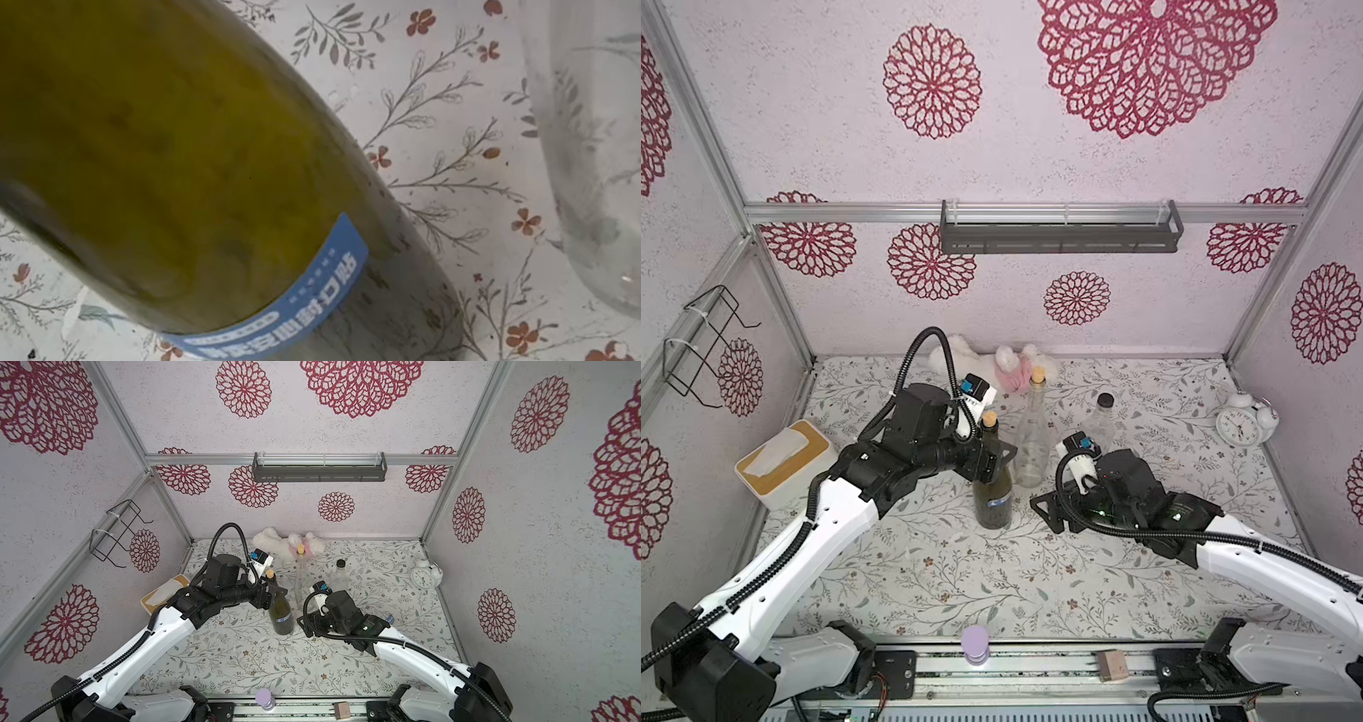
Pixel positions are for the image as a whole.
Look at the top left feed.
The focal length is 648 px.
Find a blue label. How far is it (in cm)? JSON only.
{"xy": [290, 299], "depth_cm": 16.1}
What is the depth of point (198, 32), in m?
0.132
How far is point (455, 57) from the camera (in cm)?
33.9
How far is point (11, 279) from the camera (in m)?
0.397
